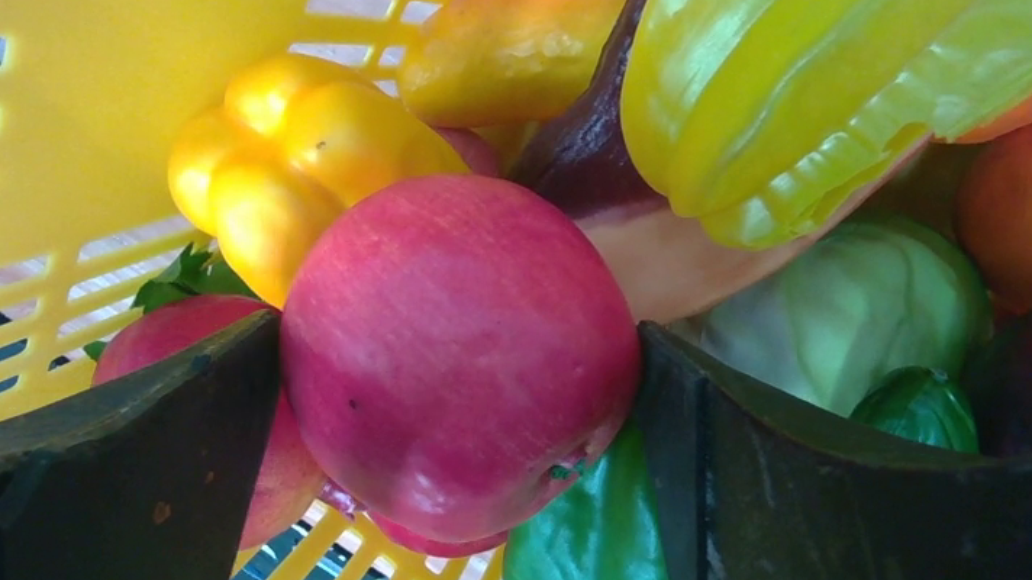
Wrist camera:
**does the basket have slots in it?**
Yes, there are open slots in its plastic.

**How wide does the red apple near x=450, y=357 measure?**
7.0 cm

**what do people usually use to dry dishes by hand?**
a dish towel

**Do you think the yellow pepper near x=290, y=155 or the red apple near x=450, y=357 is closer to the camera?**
the red apple

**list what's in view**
A yellow basket, dark gripper fingers, pinkish-red round fruit, a yellow lobed pepper-like piece, a yellow-green ridged fruit, a pale green cabbage-like item and some glossy green and dark purple produce.

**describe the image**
Two dark gripper fingers are on either side of a pinkish-red round fruit, above a yellow slotted basket filled with colorful fruit- and vegetable-like items.

